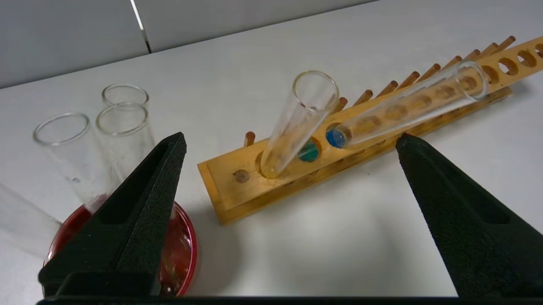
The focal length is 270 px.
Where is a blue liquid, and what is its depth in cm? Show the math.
Position in the image: (336, 139)
Endpoints: (326, 133), (345, 143)
Apparent size = √((345 - 326)² + (143 - 133)²) = 21 px
Actual size ≈ 1.6 cm
Depth = focal length × actual size / apparent size = 270 × 1.6 / 21 = 20.6 cm
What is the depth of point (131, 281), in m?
0.061
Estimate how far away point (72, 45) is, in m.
0.270
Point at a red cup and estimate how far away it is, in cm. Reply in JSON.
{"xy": [180, 242], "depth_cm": 18.1}
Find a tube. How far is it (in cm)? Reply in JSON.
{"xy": [455, 88], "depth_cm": 24.5}
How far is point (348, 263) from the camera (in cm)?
25.7
